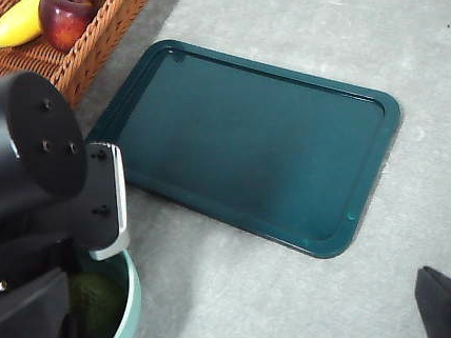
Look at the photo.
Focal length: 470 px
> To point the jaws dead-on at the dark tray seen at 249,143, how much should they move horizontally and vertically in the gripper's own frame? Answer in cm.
The in-plane displacement from the gripper axis to the dark tray seen at 249,143 amounts to 0.7 centimetres right and 6.2 centimetres down.
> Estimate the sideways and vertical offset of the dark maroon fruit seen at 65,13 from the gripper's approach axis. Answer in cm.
To center the dark maroon fruit seen at 65,13 on the tool axis, the gripper moves 17.1 centimetres left and 4.6 centimetres up.
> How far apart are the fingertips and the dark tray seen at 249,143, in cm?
The fingertips are 31.0 centimetres from the dark tray seen at 249,143.
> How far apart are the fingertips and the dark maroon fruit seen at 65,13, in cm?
The fingertips are 42.4 centimetres from the dark maroon fruit seen at 65,13.
